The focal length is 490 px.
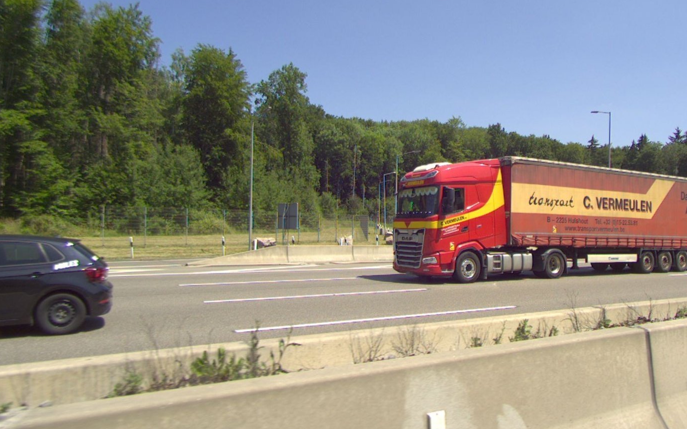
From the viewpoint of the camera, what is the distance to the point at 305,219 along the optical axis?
67.1 meters

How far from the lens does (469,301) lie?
10.4 meters

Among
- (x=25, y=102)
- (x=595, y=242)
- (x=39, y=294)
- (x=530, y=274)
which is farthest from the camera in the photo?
(x=25, y=102)

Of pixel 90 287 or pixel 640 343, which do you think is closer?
pixel 640 343

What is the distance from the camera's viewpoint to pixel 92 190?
42827mm

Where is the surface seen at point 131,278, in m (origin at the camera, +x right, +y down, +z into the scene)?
(-3.29, 0.97, 7.93)

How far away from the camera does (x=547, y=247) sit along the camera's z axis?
17.4 m

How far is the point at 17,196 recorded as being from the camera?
148 feet

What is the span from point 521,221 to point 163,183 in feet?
119

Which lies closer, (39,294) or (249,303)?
(39,294)

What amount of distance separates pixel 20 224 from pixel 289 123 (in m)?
39.9

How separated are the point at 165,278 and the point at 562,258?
14405mm

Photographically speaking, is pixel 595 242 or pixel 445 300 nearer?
pixel 445 300

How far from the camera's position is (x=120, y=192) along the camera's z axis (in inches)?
1670

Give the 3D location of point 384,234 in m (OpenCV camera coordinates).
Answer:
(4.46, 2.07, 53.44)

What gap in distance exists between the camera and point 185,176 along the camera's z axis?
150 feet

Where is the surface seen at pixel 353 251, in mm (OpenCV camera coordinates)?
(550, 1857, 25387)

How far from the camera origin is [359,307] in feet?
31.9

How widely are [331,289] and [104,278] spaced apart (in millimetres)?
5757

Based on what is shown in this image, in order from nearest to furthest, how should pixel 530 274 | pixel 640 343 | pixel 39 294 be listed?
pixel 640 343
pixel 39 294
pixel 530 274

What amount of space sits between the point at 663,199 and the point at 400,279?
1339 centimetres

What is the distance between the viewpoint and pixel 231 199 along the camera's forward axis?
52.3 meters

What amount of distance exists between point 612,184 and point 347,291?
503 inches
